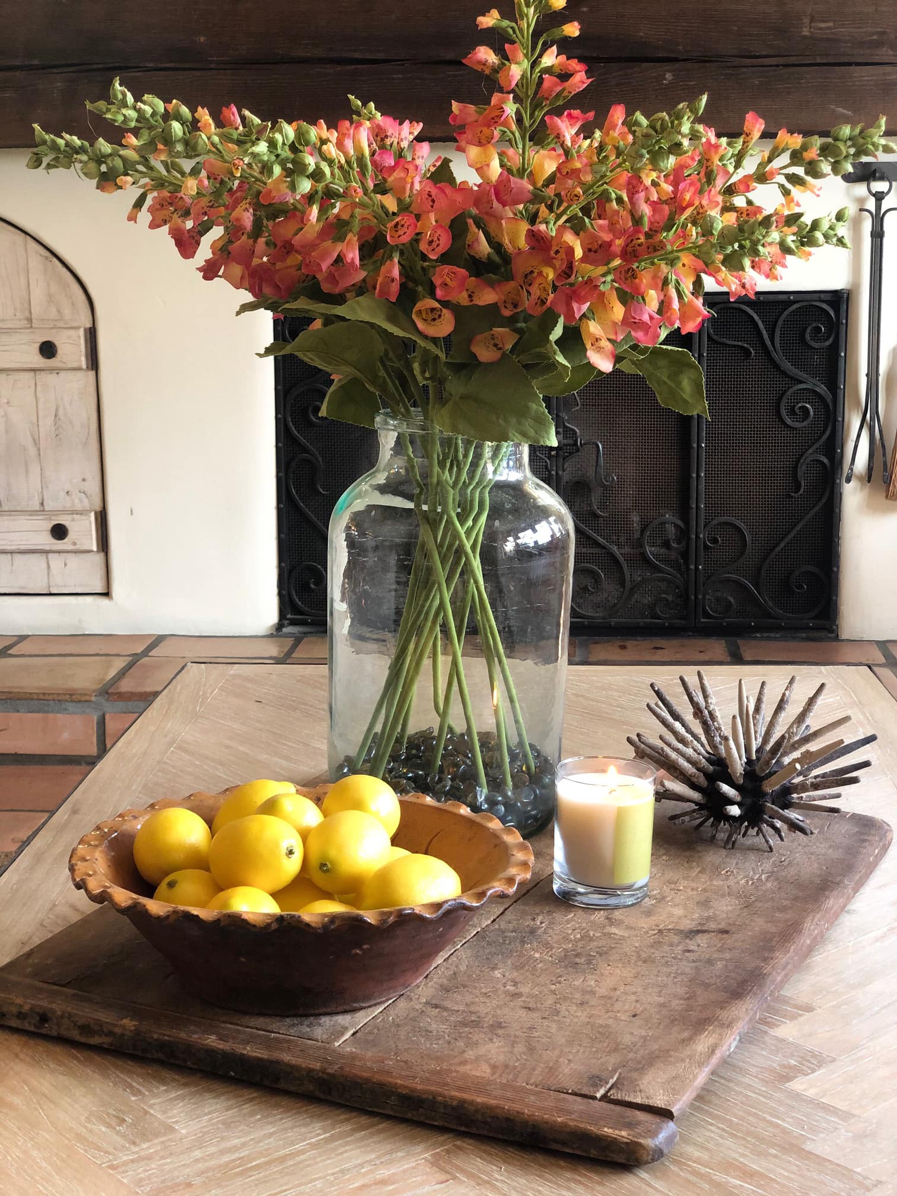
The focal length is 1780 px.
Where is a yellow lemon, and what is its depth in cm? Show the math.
Pixel: (409, 883)
Endpoints: (358, 894), (457, 874)
Apparent span = sqrt((457 - 358)**2 + (894 - 874)**2) = 101 px
Physical span ~ 6.4 cm
Depth = focal length * physical span / apparent span = 1780 * 6.4 / 101 = 112.8 cm
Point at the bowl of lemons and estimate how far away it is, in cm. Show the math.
Pixel: (299, 888)
Endpoints: (77, 885), (529, 878)
Apparent span = sqrt((529 - 77)**2 + (885 - 878)**2) = 452 px
Physical span ~ 29.3 cm
Depth = focal length * physical span / apparent span = 1780 * 29.3 / 452 = 115.4 cm
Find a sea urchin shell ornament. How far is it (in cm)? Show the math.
Pixel: (746, 763)
Endpoints: (629, 741), (859, 780)
Apparent span = sqrt((859 - 629)**2 + (780 - 741)**2) = 233 px
Physical span ~ 18.6 cm
Depth = focal length * physical span / apparent span = 1780 * 18.6 / 233 = 142.1 cm
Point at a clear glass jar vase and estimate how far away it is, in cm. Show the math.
Pixel: (451, 623)
Endpoints: (433, 426), (469, 806)
Apparent span = sqrt((469 - 433)**2 + (806 - 426)**2) = 382 px
Physical span ~ 30.8 cm
Depth = focal length * physical span / apparent span = 1780 * 30.8 / 382 = 143.5 cm
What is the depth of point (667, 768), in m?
1.431
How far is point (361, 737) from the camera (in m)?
1.462
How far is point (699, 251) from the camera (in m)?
1.222
